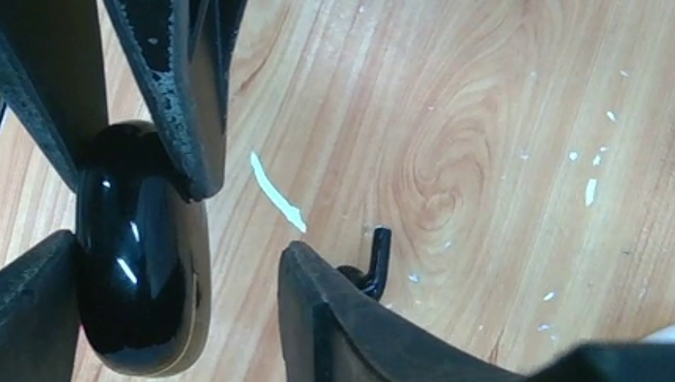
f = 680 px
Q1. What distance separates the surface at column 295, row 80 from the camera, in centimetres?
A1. 24.5 centimetres

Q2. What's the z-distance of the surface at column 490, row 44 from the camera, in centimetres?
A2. 24.7 centimetres

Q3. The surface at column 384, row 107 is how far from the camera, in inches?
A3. 9.7 inches

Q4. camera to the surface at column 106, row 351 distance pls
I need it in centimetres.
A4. 12.6 centimetres

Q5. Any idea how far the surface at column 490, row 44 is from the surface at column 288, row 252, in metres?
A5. 0.141 metres

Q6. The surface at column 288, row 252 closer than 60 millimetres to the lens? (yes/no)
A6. no

